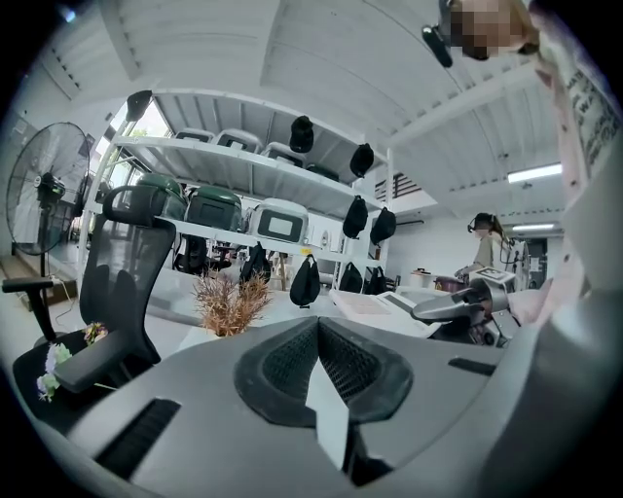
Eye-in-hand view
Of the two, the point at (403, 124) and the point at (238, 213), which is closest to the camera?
The point at (238, 213)
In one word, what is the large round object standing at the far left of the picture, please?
Fan
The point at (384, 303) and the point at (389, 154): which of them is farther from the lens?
The point at (389, 154)
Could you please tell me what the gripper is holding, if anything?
Nothing that I can clearly see.
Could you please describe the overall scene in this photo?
This is a bright indoor workspace with a white corrugated ceiling, seen through a round fisheye view. White shelves hold green and grey cases, with black bags or caps hanging from them, and there is furniture below. Two people are partly visible on the right side, one nearby with a blurred face and one farther back wearing something on their head.
